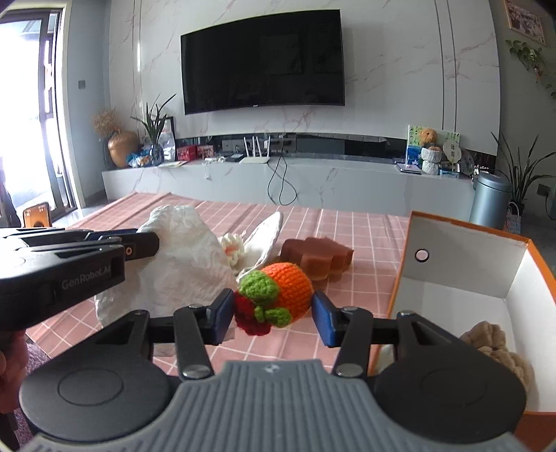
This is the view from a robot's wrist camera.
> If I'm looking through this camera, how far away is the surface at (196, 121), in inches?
Estimated at 75.9 in.
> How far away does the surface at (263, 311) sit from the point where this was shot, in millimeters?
About 135 mm.
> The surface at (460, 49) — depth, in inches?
It's about 42.3 in away.
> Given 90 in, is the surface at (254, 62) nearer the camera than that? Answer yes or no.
Yes.
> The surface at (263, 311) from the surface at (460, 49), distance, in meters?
They're about 2.028 m apart.
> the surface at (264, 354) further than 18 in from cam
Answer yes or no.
No.
